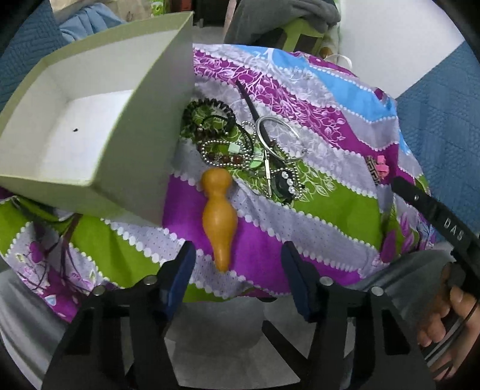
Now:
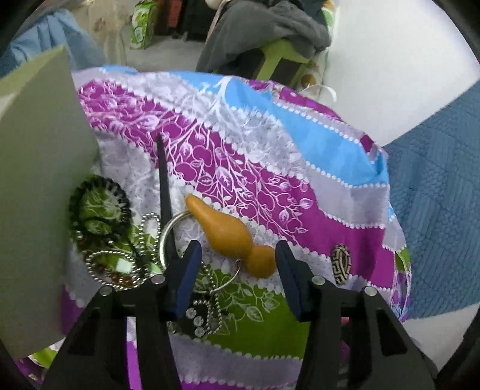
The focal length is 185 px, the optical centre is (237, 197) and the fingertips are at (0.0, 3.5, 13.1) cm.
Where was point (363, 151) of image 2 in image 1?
[375, 96]
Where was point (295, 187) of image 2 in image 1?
[332, 112]
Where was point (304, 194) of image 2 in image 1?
[339, 116]
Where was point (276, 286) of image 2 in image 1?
[332, 174]
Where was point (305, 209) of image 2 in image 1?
[341, 124]
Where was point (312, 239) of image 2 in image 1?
[349, 143]
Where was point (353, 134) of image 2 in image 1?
[367, 86]
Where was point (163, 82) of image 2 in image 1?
[231, 50]
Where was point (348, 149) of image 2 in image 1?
[364, 95]
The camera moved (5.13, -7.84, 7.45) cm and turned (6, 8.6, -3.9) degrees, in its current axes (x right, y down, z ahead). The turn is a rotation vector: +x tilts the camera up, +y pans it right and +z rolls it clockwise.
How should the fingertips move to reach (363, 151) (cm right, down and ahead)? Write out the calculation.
Match in image 1: (375, 96)
Lens distortion: too large to triangulate
Depth ≈ 21.5 cm
Right of the camera ≈ 18.0 cm
Down from the camera ≈ -6.7 cm
Offset = (right, down, depth) - fingertips = (18.0, -6.7, 21.5) - (0.0, 3.5, 13.1) = (18.0, -10.2, 8.4) cm
Would closing now pinch that exact spot? no
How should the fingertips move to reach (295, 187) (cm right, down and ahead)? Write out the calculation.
Match in image 1: (332, 112)
Lens distortion: too large to triangulate
Depth ≈ 17.2 cm
Right of the camera ≈ 5.6 cm
Down from the camera ≈ -1.0 cm
Offset = (right, down, depth) - fingertips = (5.6, -1.0, 17.2) - (0.0, 3.5, 13.1) = (5.6, -4.5, 4.1) cm
Would closing now pinch that exact spot? no
